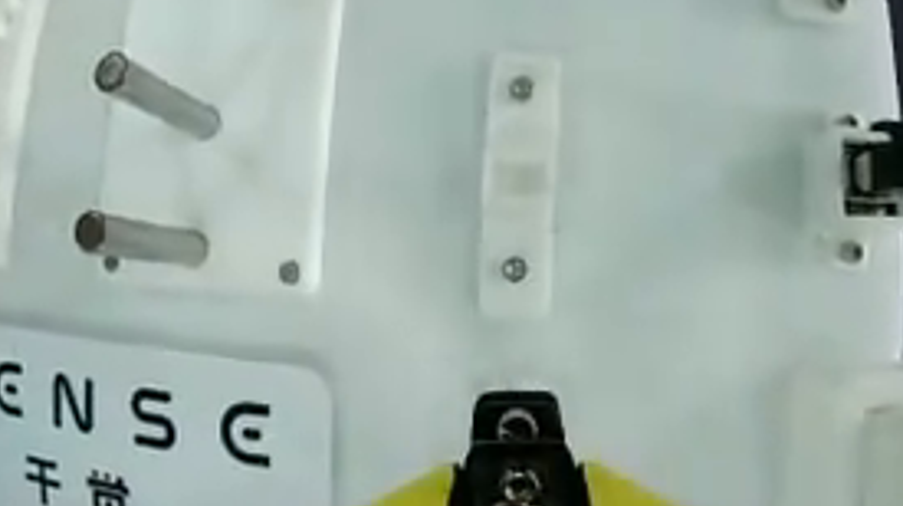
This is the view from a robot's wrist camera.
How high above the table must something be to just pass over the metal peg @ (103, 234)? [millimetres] about 56 mm
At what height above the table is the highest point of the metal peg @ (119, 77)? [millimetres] about 57 mm
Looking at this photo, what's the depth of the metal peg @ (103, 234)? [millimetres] about 106 mm
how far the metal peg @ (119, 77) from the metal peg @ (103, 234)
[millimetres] about 29 mm
